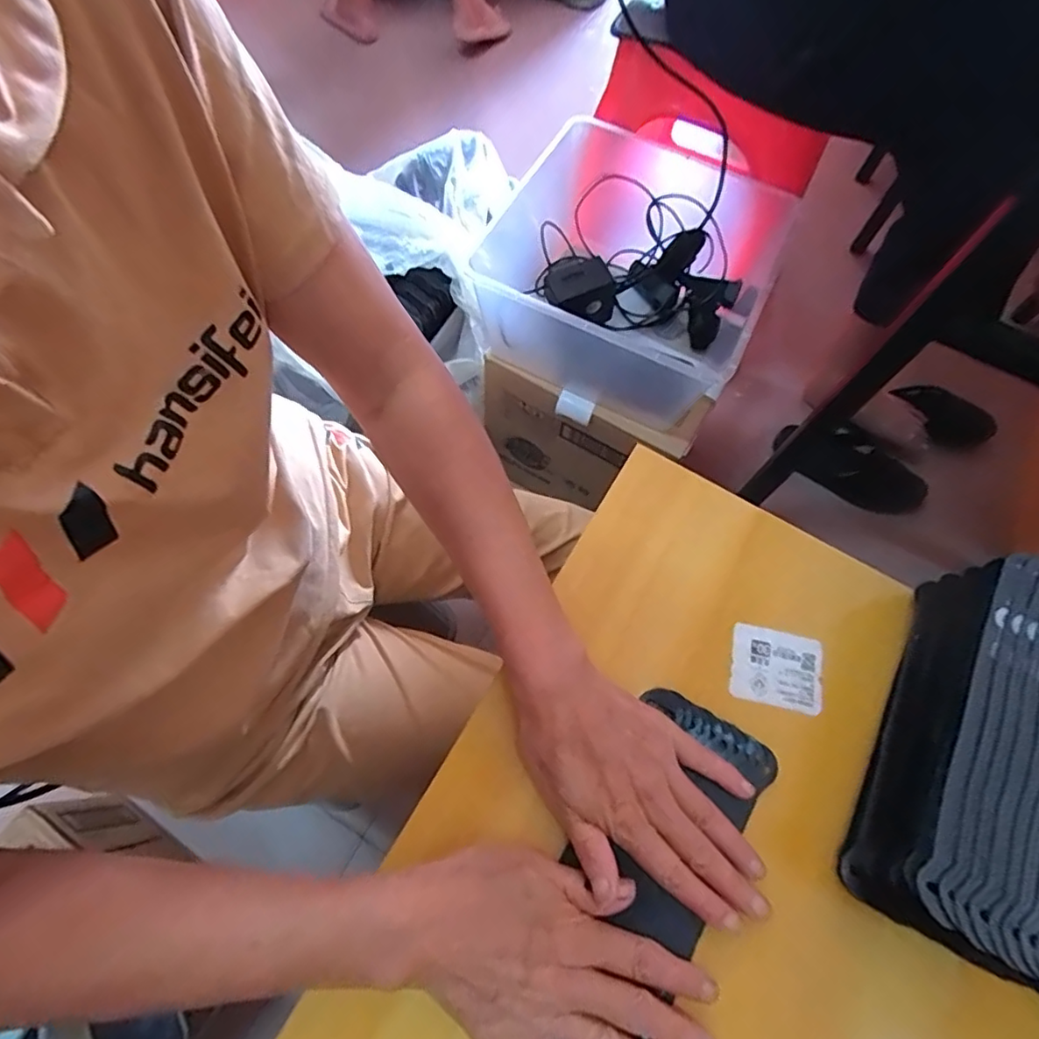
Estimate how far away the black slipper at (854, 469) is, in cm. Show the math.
Opposite edges: (817, 441), (922, 505)
Physical span parallel to the image plane ≈ 21.4 cm
Span in the image = sqrt((922 - 817)^2 + (505 - 441)^2) = 123 px
Focal length ≈ 580 px
Distance from the camera = focal length * physical span / span in the image = 580 * 21.4 / 123 = 100.9 cm
